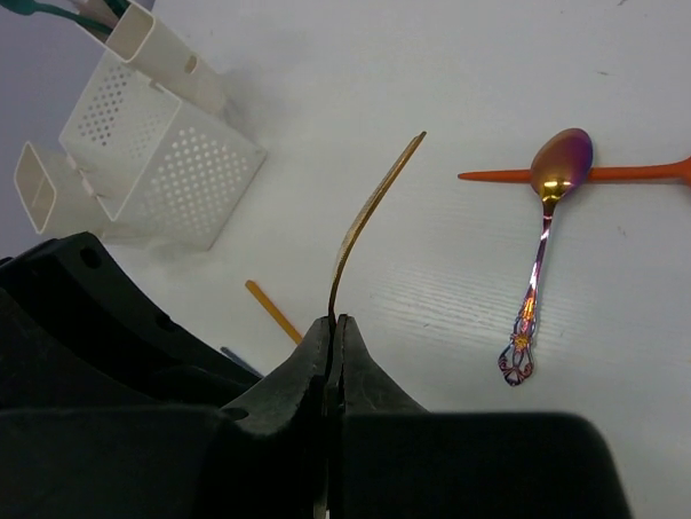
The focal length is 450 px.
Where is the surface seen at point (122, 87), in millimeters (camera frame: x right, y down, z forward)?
(-249, -192, 509)

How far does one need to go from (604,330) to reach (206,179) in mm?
335

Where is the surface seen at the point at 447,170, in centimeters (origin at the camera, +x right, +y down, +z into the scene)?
(7.4, -6.4, 32.6)

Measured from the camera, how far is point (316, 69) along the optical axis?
0.437 meters

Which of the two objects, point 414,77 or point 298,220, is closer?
point 414,77

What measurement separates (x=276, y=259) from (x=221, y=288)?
0.071 metres

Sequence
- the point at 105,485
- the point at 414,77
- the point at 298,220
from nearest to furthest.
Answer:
the point at 105,485 → the point at 414,77 → the point at 298,220

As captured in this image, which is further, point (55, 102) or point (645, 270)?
point (55, 102)

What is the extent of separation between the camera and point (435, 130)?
34.1cm

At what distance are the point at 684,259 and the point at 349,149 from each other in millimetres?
251

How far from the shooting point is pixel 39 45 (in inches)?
23.82

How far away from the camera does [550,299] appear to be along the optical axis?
0.264 meters

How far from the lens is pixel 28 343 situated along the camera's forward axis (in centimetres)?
11.2

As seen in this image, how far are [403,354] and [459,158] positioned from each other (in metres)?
0.144

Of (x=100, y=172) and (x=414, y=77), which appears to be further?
(x=100, y=172)

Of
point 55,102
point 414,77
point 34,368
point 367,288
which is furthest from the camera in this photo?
point 55,102

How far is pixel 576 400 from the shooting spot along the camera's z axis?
0.243m

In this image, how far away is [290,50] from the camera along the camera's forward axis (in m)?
0.468

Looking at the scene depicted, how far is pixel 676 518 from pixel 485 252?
6.59 inches

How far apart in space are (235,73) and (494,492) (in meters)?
0.549

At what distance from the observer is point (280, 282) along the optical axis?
1.282 ft

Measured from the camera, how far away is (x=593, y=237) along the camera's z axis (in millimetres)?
259

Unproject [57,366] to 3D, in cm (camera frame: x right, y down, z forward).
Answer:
(-7.3, 2.7, 11.4)
